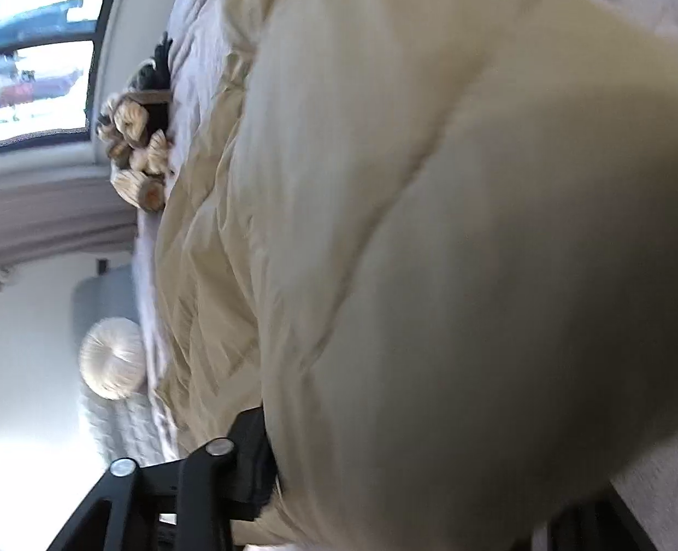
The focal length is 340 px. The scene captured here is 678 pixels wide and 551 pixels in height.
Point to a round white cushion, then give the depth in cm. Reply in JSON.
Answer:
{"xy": [113, 357], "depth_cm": 120.2}

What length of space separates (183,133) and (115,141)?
0.48 metres

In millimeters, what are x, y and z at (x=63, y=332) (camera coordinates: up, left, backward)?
(-296, 1646, -1481)

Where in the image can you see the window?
(20, 62)

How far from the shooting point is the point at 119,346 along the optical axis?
123.5 cm

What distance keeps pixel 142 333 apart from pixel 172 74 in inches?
42.98

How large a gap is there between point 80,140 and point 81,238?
674mm

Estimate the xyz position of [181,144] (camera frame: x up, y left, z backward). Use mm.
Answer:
(292, 344, -642)

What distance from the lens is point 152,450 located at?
3.700 ft

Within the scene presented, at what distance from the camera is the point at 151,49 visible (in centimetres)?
125.0

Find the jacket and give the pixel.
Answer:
(468,198)

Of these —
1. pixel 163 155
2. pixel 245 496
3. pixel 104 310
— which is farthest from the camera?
pixel 104 310

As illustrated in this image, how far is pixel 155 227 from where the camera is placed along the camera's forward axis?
877 millimetres

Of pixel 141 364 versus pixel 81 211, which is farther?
pixel 81 211

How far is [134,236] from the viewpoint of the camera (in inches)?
81.57

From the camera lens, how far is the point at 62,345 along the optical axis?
56.06 inches

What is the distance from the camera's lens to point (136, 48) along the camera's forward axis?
3.946 feet

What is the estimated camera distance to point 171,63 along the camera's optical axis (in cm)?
71.4

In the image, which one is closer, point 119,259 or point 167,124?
point 167,124

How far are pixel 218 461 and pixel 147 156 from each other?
3.178ft
